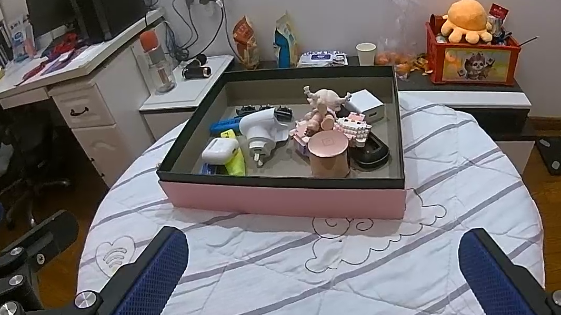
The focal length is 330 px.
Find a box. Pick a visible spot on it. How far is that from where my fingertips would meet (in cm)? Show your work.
Where the fingertips would meet: pixel (323, 228), depth ~ 12.9 cm
Box: pixel (281, 185), depth ~ 32.4 cm
Ahead = object depth - fingertip depth = 32.4 - 12.9 = 19.5 cm
Right of the fingertips ~ -4.1 cm
Down from the fingertips ~ 1.0 cm
Straight-line distance = sqrt(ahead**2 + right**2 + down**2) = sqrt(19.5**2 + (-4.1)**2 + 1.0**2) = 20.0 cm
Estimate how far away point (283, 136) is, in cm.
44.9
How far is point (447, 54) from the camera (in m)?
1.032
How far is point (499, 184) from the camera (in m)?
0.345
